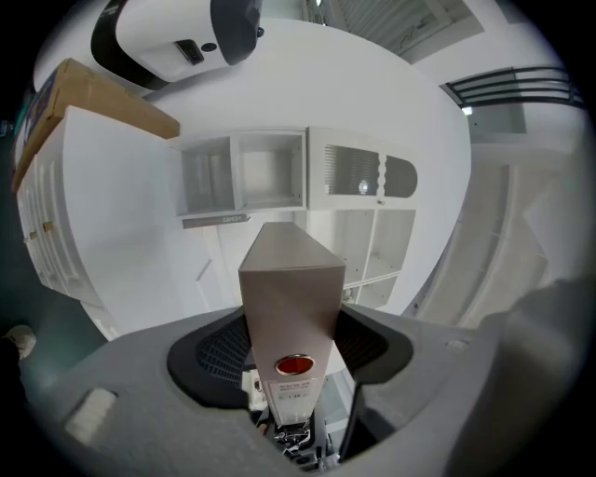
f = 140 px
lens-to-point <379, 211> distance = 86 cm
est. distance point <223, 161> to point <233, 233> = 38 cm
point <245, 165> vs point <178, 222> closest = point <178, 222>
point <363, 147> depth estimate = 48 cm
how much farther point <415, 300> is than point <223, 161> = 288 cm
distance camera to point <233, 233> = 74 cm
